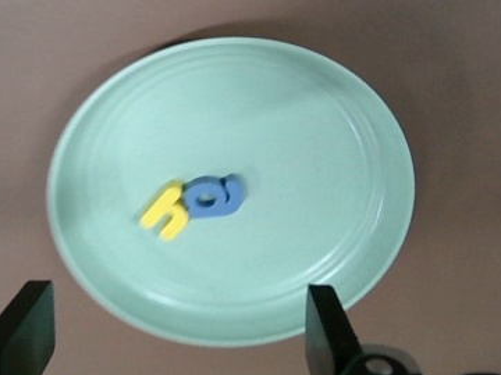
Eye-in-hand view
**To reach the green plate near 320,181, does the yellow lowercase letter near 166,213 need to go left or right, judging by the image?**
right

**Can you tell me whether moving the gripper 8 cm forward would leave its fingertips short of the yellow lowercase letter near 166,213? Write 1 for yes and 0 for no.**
1

